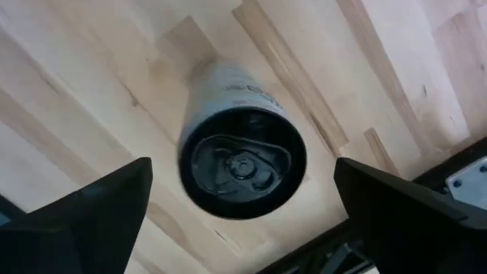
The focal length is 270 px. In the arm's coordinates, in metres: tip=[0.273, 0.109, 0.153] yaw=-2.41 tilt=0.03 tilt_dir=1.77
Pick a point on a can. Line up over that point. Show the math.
Can: at (241, 150)
Where the gripper would land: (250, 167)
Offset right in the image ~ -0.004 m
Offset up in the image ~ 0.008 m
Image right, in the arm's axes = (cos(yaw), sin(yaw)) = (cos(-2.41), sin(-2.41)) = (-0.744, -0.668)
Image up, in the arm's axes = (-sin(yaw), cos(yaw)) = (0.668, -0.744)
Move = offset right * image right + offset up * image up = -0.004 * (-0.744, -0.668) + 0.008 * (0.668, -0.744) = (0.008, -0.003) m
Goal = tip + move = (0.273, 0.109) + (0.008, -0.003) = (0.281, 0.106) m
Length of the move = sqrt(0.008**2 + (-0.003)**2) = 0.009 m
Lined up already (within 0.02 m)? 0.009 < 0.02, so yes
